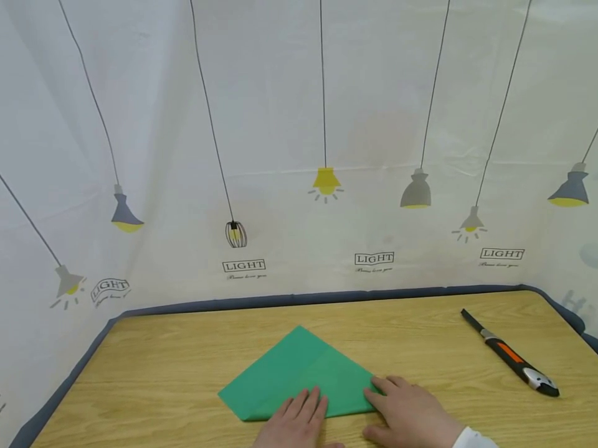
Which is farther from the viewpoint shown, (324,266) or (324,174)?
(324,266)

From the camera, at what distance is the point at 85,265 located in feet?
2.148

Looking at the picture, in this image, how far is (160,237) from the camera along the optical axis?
2.141 feet

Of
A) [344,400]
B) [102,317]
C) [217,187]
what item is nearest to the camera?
[344,400]

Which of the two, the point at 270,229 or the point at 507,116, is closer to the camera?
the point at 507,116

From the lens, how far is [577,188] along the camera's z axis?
0.554 meters

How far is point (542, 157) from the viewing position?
1.780 feet

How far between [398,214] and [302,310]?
32.5 centimetres

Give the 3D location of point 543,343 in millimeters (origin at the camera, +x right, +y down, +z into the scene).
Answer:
(483, 263, 576)

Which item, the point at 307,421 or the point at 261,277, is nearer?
the point at 307,421

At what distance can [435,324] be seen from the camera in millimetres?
649

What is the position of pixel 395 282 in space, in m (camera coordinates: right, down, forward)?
(0.230, 0.156, 0.726)

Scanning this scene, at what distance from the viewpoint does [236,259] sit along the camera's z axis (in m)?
0.698

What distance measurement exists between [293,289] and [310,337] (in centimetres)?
13.5

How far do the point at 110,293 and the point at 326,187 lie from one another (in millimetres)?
526

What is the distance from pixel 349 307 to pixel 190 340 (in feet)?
1.168

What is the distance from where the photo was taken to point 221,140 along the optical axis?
22.03 inches

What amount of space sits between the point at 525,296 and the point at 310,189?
1.934ft

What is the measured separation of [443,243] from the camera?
2.213 feet

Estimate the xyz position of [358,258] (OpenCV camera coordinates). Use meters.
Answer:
(0.136, 0.087, 0.699)

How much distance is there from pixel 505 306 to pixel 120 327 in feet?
2.873

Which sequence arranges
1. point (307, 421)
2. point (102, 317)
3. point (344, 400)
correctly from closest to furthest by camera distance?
point (307, 421) < point (344, 400) < point (102, 317)

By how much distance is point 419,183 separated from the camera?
0.606 m
